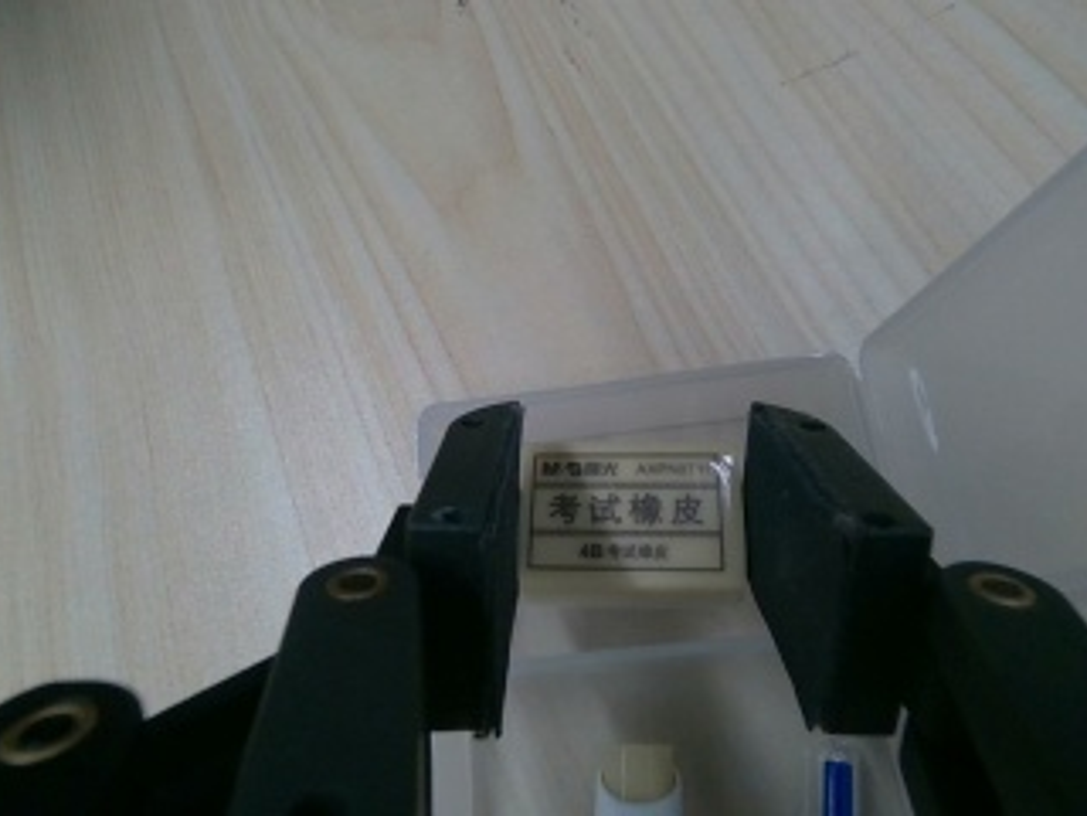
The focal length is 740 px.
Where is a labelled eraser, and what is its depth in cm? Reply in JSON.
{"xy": [633, 528], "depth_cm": 9.8}
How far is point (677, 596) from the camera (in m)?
0.096
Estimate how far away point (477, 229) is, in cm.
16.0
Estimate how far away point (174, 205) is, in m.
0.173
